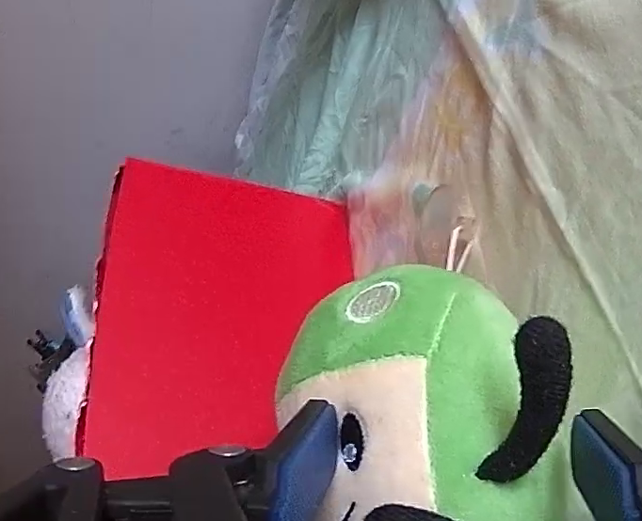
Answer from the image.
I need to know which is nearer the camera, the surface at <543, 49> or the surface at <80, 8>.
surface at <543, 49>
How far into the scene is the surface at <73, 306>, counting from the camera in millimeters? Number only.
385
From this vantage point, how far off is the surface at <268, 372> in millimeters? Number only.
310
is the camera less than 400 mm away from the surface at <114, 469>
yep
